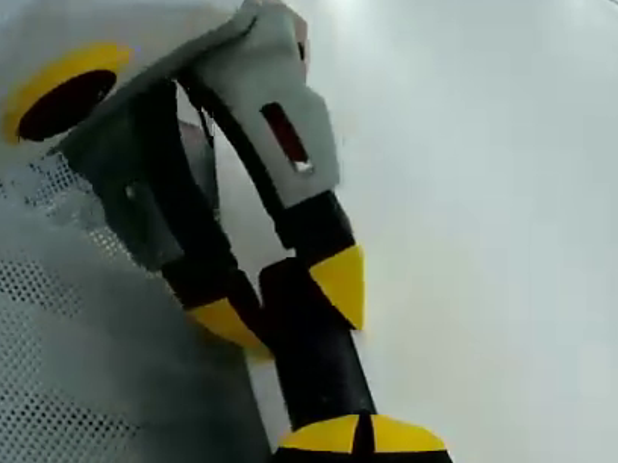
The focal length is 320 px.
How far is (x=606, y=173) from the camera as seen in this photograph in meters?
0.138

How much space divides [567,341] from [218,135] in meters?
0.284

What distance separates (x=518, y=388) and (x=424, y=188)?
122 millimetres

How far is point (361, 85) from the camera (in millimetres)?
240

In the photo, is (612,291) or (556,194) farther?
(556,194)

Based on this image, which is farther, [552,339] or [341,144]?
[341,144]

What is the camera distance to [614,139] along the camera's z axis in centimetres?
14.4

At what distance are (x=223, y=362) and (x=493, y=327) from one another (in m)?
0.145

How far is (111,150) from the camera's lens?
0.300 ft

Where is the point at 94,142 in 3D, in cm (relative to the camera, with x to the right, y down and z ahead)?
(-7.4, -3.1, 8.8)

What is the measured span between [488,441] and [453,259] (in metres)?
0.095

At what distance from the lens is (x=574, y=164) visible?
14.9 cm

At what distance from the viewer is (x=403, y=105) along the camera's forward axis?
8.45 inches

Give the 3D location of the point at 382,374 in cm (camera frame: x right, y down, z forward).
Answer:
(3.4, 6.9, 14.0)

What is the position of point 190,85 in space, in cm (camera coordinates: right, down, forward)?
(-3.9, -4.7, 9.0)

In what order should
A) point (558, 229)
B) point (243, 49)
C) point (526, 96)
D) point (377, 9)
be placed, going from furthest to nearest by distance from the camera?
point (377, 9), point (526, 96), point (558, 229), point (243, 49)

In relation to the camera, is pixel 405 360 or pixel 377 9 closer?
pixel 405 360

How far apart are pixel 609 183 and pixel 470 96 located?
4.68 inches

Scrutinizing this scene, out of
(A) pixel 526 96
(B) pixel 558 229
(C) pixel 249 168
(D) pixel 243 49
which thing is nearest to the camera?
(D) pixel 243 49

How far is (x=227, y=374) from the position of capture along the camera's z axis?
0.162 meters

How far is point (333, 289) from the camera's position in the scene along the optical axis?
12.5 centimetres

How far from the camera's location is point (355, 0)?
33.7 centimetres

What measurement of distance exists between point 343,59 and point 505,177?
0.187m
